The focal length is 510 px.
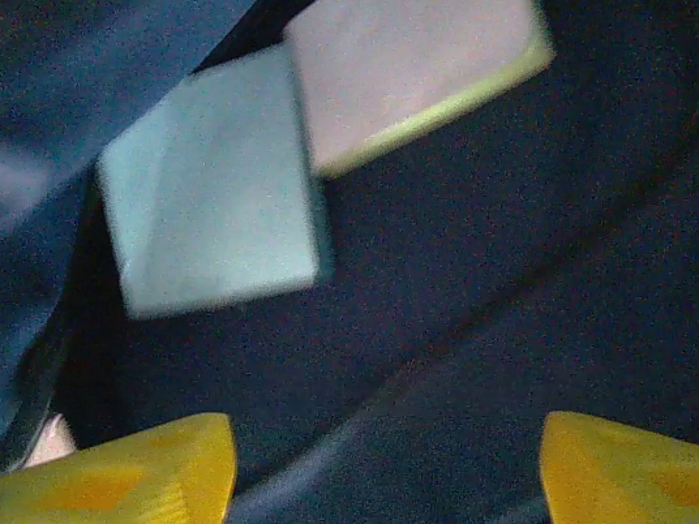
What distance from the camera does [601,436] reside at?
0.251ft

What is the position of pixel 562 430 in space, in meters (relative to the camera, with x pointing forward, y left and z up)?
(0.081, -0.034, -0.027)

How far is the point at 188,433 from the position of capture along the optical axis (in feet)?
0.273

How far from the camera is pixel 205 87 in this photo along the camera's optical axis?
0.183 m

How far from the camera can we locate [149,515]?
0.065m

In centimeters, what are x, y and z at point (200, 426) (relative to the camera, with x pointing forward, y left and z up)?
(8.5, 2.4, -2.7)

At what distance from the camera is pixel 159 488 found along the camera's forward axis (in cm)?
6.8

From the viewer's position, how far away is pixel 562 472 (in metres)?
0.081

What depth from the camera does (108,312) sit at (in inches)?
8.44

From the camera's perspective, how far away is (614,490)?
63 millimetres

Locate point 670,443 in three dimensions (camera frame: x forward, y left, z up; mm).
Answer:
(73, -47, -27)

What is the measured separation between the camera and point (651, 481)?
67 millimetres

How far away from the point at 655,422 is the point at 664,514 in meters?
0.080
